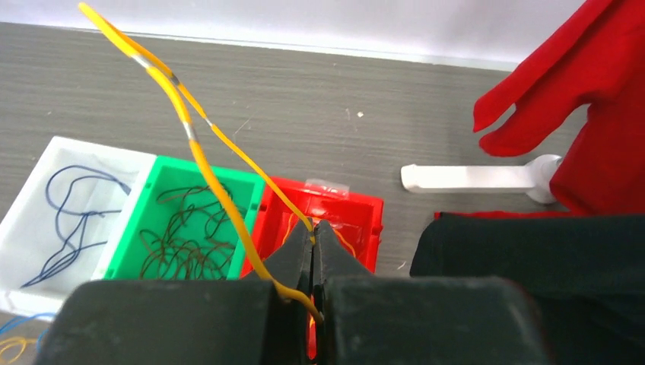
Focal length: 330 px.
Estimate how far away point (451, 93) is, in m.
0.474
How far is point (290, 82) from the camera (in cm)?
47.9
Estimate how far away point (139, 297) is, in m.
0.033
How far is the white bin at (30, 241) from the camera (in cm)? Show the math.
Actual span ≈ 18.5 cm
Opposite edges: (23, 314), (98, 144)
Span in the image = √((98 - 23)² + (314 - 144)²) = 186 px
Distance from the camera = focal length · actual span / span in the image = 330 · 18.5 / 186 = 32.8 cm
